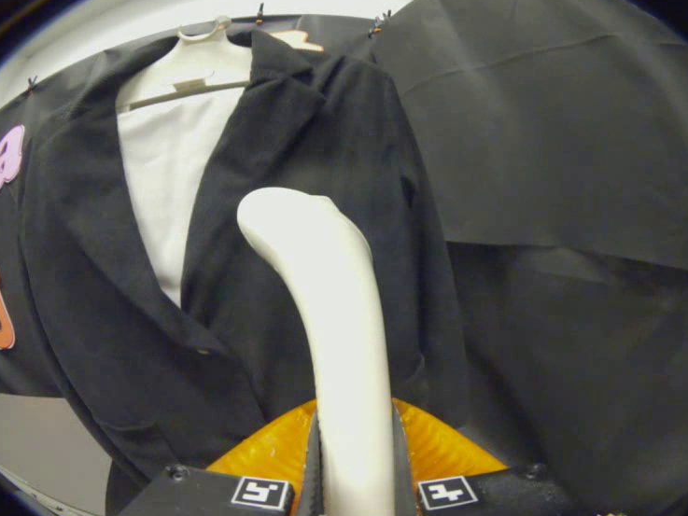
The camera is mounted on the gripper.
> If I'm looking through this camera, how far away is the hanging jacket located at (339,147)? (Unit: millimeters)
230 mm
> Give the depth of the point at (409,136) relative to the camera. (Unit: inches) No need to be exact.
11 in
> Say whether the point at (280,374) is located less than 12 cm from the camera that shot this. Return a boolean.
False
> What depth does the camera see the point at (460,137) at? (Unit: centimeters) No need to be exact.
47 cm
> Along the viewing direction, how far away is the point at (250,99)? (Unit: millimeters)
192 mm
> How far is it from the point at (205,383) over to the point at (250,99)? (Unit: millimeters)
253 mm
